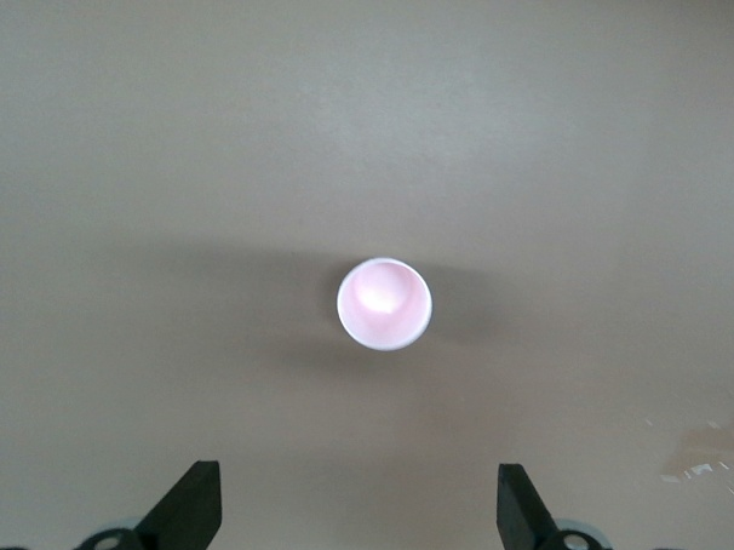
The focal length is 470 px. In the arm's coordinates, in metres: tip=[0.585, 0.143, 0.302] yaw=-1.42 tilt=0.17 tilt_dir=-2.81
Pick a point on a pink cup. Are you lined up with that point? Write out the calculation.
Pink cup: pixel (383, 299)
Spot straight below the gripper: (370, 284)
Error right in the image ≈ 0.012 m
Error up in the image ≈ -0.015 m
Image right, in the arm's axes = (cos(yaw), sin(yaw)) = (cos(-1.42), sin(-1.42)) = (0.150, -0.989)
Image up, in the arm's axes = (-sin(yaw), cos(yaw)) = (0.989, 0.150)
Move = error right × image right + error up × image up = 0.012 × (0.150, -0.989) + (-0.015) × (0.989, 0.150) = (-0.013, -0.014) m
New position = tip + move = (0.585, 0.143) + (-0.013, -0.014) = (0.572, 0.129) m
Distance to move = √((-0.013)² + (-0.014)²) = 0.019 m
Lined up (within 0.02 m)? 0.019 < 0.02, so yes
